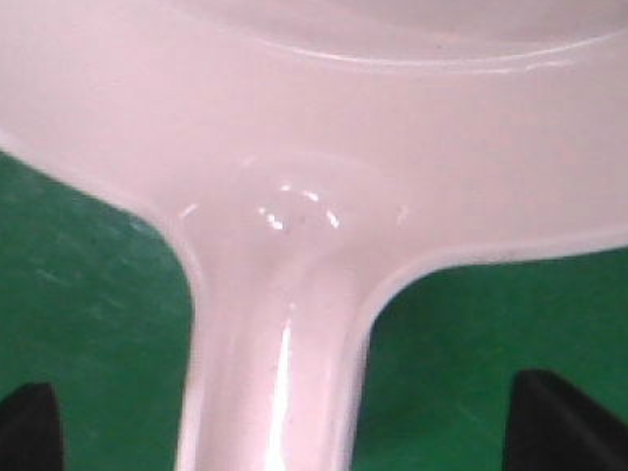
Q1. Which is nearer to us in this shot, the point at x=268, y=45 or the point at x=217, y=141?
A1. The point at x=217, y=141 is closest.

Q2. Which is nearer to us in this shot, the point at x=2, y=271 or the point at x=538, y=158?
A2. The point at x=538, y=158 is closest.

Q3. Which is nearer to us in this shot, the point at x=272, y=49 or the point at x=104, y=344?
A3. The point at x=272, y=49 is closest.

